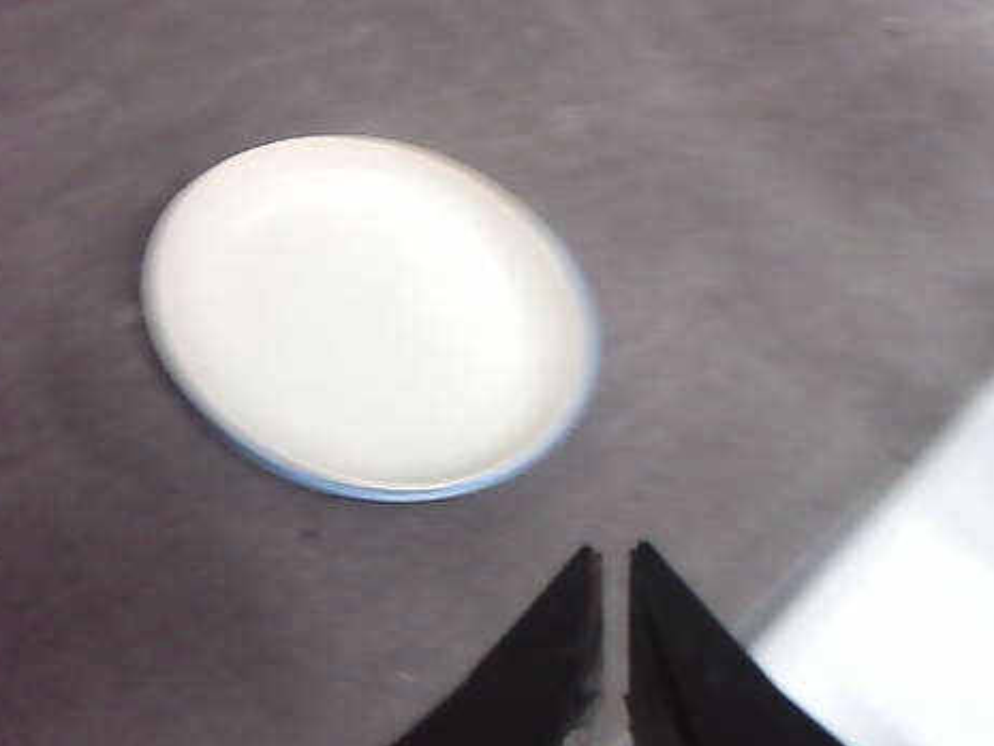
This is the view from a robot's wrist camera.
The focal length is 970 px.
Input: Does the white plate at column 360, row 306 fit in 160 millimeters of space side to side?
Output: no
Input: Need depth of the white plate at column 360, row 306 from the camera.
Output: about 488 millimeters
